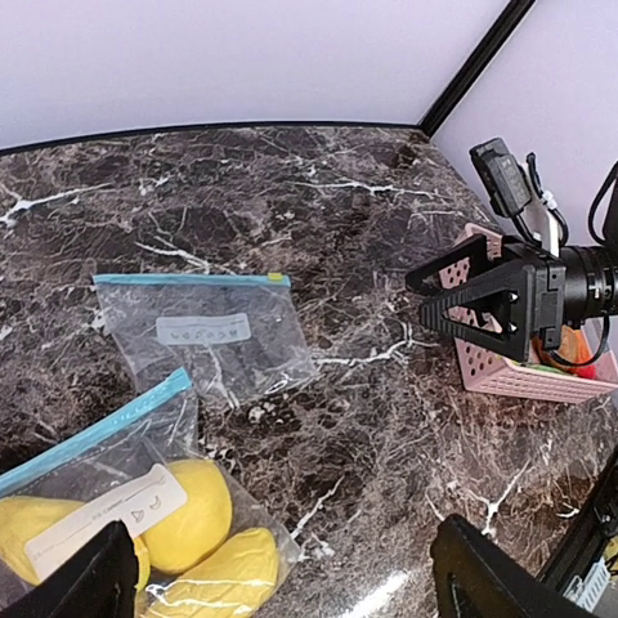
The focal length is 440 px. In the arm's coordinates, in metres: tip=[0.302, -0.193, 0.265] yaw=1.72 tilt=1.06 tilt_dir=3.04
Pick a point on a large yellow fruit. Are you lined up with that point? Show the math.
Large yellow fruit: at (188, 534)
Where the gripper would land if lowered straight down: (162, 559)
Offset right in the image: about 0.015 m
Offset up in the image: about 0.017 m
Image right, in the arm's axes = (cos(yaw), sin(yaw)) = (cos(1.72), sin(1.72)) = (-0.149, 0.989)
Image up, in the arm's axes = (-sin(yaw), cos(yaw)) = (-0.989, -0.149)
Move = offset right * image right + offset up * image up = 0.015 * (-0.149, 0.989) + 0.017 * (-0.989, -0.149) = (-0.019, 0.012) m
New position = tip + move = (0.302, -0.193) + (-0.019, 0.012) = (0.283, -0.181) m
Length of the move = sqrt((-0.019)^2 + 0.012^2) = 0.022 m
Lined up (within 0.02 m)? 0.022 >= 0.02, so no
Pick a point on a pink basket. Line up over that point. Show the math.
Pink basket: at (488, 372)
Where the gripper would land if lowered straight down: (162, 559)
Offset right in the image: about 0.335 m
Offset up in the image: about 0.186 m
Image right, in the arm's axes = (cos(yaw), sin(yaw)) = (cos(1.72), sin(1.72)) = (-0.149, 0.989)
Image up, in the arm's axes = (-sin(yaw), cos(yaw)) = (-0.989, -0.149)
Move = offset right * image right + offset up * image up = 0.335 * (-0.149, 0.989) + 0.186 * (-0.989, -0.149) = (-0.234, 0.304) m
New position = tip + move = (0.302, -0.193) + (-0.234, 0.304) = (0.068, 0.111) m
Length of the move = sqrt((-0.234)^2 + 0.304^2) = 0.384 m
Lined up before moving (within 0.02 m)? 0.384 >= 0.02, so no
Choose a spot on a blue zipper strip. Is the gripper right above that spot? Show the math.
Blue zipper strip: at (10, 482)
Where the gripper would land if lowered straight down: (162, 559)
Offset right in the image: about -0.110 m
Offset up in the image: about 0.039 m
Image right, in the arm's axes = (cos(yaw), sin(yaw)) = (cos(1.72), sin(1.72)) = (-0.149, 0.989)
Image up, in the arm's axes = (-sin(yaw), cos(yaw)) = (-0.989, -0.149)
Move = offset right * image right + offset up * image up = -0.110 * (-0.149, 0.989) + 0.039 * (-0.989, -0.149) = (-0.022, -0.115) m
New position = tip + move = (0.302, -0.193) + (-0.022, -0.115) = (0.280, -0.308) m
Length of the move = sqrt((-0.022)^2 + (-0.115)^2) = 0.117 m
Lined up (within 0.02 m)? 0.117 >= 0.02, so no
